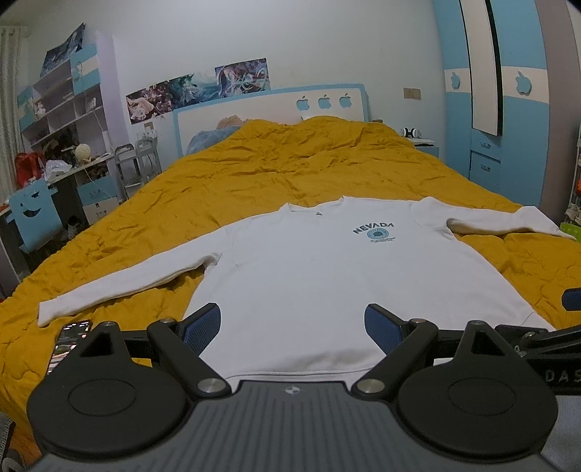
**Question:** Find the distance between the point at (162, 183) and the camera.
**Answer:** 112.0 cm or so.

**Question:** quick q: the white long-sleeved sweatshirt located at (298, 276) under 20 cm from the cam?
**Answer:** no

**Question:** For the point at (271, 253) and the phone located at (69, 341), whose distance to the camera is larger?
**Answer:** the point at (271, 253)

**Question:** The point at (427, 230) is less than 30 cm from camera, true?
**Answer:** no

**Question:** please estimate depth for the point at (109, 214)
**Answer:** I'd estimate 88.8 cm.

